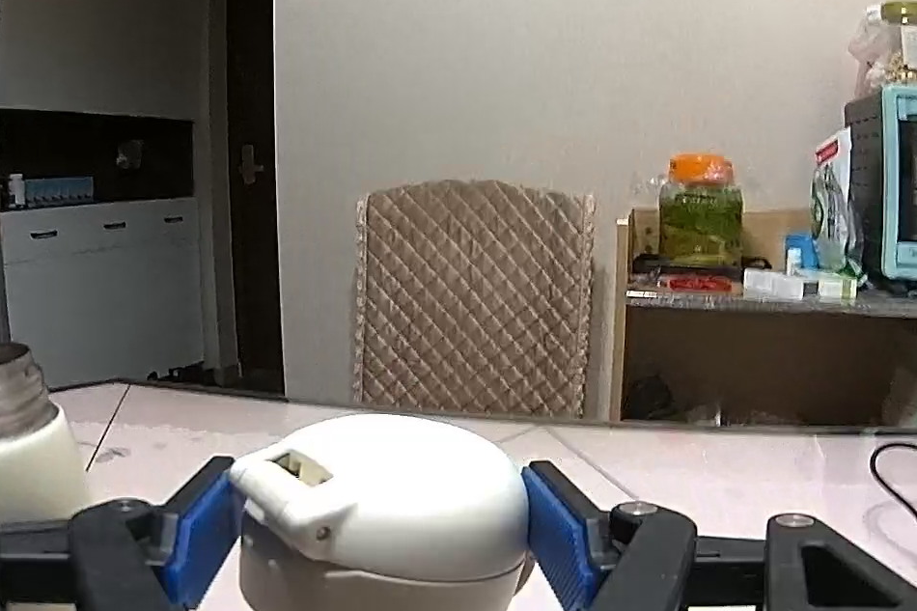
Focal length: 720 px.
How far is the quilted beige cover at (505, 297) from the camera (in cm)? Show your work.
Physical span: about 41.8 cm
Edge pixels: (356, 294), (589, 300)
Span in pixels = sqrt((589 - 356)^2 + (300 - 294)^2) = 233 px
Distance = focal length * physical span / span in pixels = 720 * 41.8 / 233 = 129.2 cm
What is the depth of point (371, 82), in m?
1.426
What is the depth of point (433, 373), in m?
1.284
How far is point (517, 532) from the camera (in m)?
0.126
